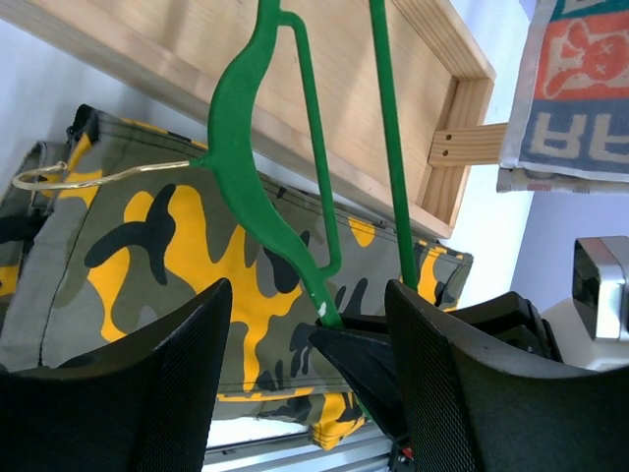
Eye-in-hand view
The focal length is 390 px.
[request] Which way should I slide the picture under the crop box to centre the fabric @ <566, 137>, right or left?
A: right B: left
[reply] B
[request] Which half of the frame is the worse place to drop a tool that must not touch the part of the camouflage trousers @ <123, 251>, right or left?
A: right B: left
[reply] B
